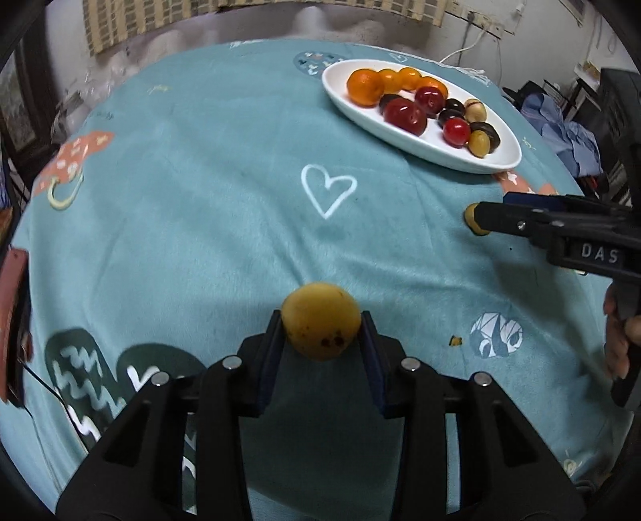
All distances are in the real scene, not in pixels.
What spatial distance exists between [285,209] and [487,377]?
0.148 meters

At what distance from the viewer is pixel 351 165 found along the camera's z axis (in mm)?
190

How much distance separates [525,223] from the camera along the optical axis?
0.103 m

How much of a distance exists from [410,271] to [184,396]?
0.446ft

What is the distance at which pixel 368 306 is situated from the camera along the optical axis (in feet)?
0.447

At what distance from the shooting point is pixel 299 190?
172mm

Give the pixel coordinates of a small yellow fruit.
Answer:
(470, 219)

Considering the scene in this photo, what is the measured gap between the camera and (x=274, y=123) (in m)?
0.212

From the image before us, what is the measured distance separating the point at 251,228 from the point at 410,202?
0.388 feet

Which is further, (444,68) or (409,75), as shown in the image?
(444,68)

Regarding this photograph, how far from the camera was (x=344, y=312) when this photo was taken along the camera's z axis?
10.7 cm

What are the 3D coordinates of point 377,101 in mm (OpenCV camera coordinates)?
(64, -171, 232)

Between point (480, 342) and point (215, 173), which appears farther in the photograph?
point (215, 173)

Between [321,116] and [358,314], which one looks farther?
[321,116]

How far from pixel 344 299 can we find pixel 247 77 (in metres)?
0.329

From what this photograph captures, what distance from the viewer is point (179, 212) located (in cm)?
15.5

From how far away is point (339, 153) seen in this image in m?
0.196

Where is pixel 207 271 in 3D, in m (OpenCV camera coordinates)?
(-0.068, 0.010, 0.137)
